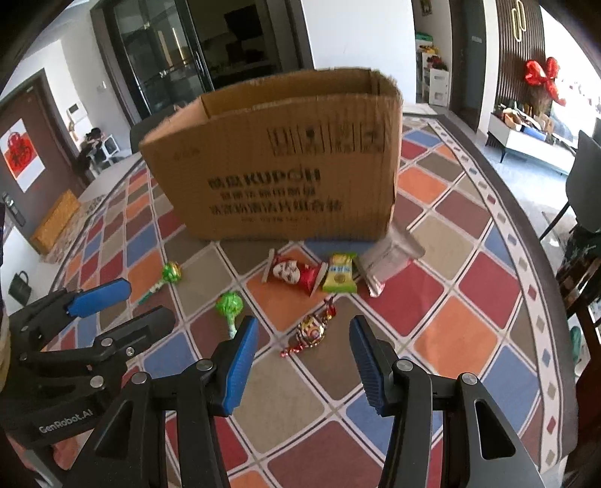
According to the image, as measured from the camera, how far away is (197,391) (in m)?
0.061

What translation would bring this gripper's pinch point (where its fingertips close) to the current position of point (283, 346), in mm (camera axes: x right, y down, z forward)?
(-18, 37, 55)

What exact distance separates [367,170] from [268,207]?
3.81 inches

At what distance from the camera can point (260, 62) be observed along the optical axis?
227.1 cm

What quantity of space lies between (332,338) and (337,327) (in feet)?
0.033

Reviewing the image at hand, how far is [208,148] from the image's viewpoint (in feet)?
0.524

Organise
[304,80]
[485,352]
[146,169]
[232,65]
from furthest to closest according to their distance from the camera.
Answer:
[232,65] → [146,169] → [304,80] → [485,352]

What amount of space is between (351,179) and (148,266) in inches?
11.15

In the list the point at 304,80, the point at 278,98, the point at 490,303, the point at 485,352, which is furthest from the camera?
the point at 278,98

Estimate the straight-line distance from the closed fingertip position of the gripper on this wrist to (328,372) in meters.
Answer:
0.067

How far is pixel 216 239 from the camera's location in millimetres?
269

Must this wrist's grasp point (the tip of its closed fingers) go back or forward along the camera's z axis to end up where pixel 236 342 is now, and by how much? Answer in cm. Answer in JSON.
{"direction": "back", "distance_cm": 3.5}

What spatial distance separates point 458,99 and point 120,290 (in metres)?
3.721

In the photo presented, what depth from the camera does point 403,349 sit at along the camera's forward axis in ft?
0.541

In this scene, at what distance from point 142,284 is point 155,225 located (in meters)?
0.123

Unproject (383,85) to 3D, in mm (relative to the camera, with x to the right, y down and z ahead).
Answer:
(75, -162, 163)

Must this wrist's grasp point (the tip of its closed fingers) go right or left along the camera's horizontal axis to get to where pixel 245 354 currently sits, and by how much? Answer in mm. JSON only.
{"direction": "left", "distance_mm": 27}

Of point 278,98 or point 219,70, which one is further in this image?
point 219,70

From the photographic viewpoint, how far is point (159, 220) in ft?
1.099

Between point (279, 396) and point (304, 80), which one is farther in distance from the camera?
point (304, 80)

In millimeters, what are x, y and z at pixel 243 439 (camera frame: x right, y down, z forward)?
(-48, 143, 138)

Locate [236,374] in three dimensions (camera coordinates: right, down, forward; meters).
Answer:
(-0.026, 0.044, 0.078)

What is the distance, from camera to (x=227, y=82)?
2524 mm

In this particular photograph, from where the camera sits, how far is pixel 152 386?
62mm

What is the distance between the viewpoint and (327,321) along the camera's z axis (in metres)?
0.192

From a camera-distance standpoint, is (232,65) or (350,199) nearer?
(350,199)

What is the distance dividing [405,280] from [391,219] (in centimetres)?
5.9
